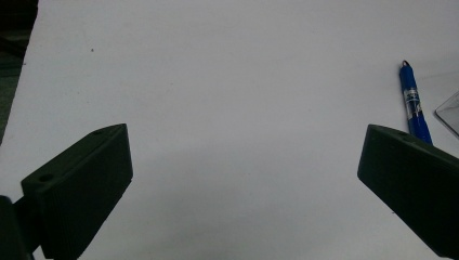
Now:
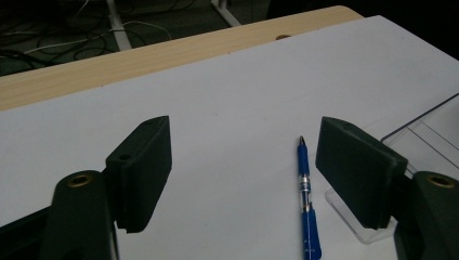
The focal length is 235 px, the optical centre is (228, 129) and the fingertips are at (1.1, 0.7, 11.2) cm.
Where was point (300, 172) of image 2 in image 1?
[404, 87]
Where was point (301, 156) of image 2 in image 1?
[406, 75]
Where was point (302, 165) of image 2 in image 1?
[408, 82]
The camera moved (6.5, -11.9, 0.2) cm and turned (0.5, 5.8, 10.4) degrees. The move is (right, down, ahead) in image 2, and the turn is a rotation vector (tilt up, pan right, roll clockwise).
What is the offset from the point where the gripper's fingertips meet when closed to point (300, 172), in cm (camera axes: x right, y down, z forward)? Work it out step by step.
Match in image 1: (404, 87)
Lens distortion: small
Without the rotation = (404, 87) rotated by (-0.5, -5.8, -10.4) degrees = (360, 65)
Disparity in y = 65 − 172 = -107 px
Pixels from centre = 65 − 129 = -64 px
Depth = (focal length × move down − pixels from centre × move ahead) ÷ disparity = (235 × (-11.9) − (-64) × 0.2) ÷ (-107) = (-2796.5 − (-12.8)) ÷ (-107) = -2783.7 ÷ (-107) = 26.0 cm
Right of the camera = (x − centre x) × depth ÷ focal length = (300 − 228) × 26.0 ÷ 235 = 8.0 cm
Down from the camera = (y − centre y) × depth ÷ focal length = (172 − 129) × 26.0 ÷ 235 = 4.8 cm
From the fingertips = (right, down, depth) − fingertips = (8.0, 4.8, 26.0) − (1.1, 0.7, 11.2) = (6.9, 4.1, 14.8) cm
Between the fingers? no
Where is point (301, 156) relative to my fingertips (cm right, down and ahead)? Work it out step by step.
Match in image 1: (406, 75)
Lens distortion: small
Without the rotation = (406, 75) rotated by (-0.5, -5.8, -10.4) degrees = (360, 53)
Disparity in y = 53 − 156 = -103 px
Pixels from centre = 53 − 129 = -76 px
Depth = (focal length × move down − pixels from centre × move ahead) ÷ disparity = (235 × (-11.9) − (-76) × 0.2) ÷ (-103) = (-2796.5 − (-15.2)) ÷ (-103) = -2781.3 ÷ (-103) = 27.0 cm
Right of the camera = (x − centre x) × depth ÷ focal length = (301 − 228) × 27.0 ÷ 235 = 8.4 cm
Down from the camera = (y − centre y) × depth ÷ focal length = (156 − 129) × 27.0 ÷ 235 = 3.1 cm
From the fingertips = (right, down, depth) − fingertips = (8.4, 3.1, 27.0) − (1.1, 0.7, 11.2) = (7.3, 2.4, 15.8) cm
Between the fingers? no
